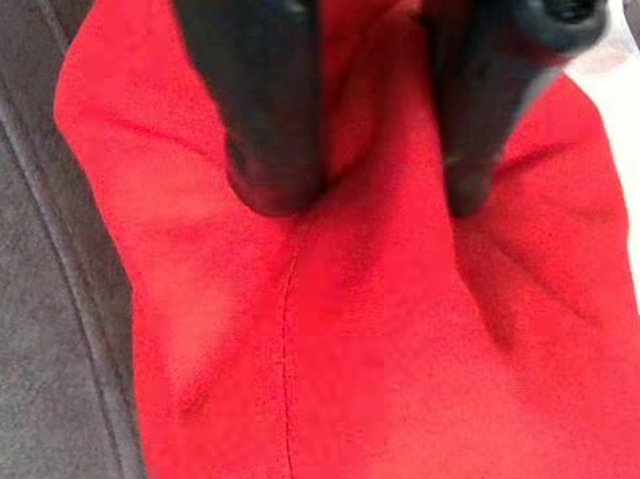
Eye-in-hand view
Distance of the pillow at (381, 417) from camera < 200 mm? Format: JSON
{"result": true}
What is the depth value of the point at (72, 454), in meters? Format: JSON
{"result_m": 0.166}
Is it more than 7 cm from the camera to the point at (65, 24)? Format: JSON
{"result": true}
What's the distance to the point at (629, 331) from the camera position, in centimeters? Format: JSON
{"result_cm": 11.2}
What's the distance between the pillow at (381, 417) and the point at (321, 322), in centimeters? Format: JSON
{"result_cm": 1.6}
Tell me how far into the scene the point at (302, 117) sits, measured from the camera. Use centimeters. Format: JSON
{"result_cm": 6.3}
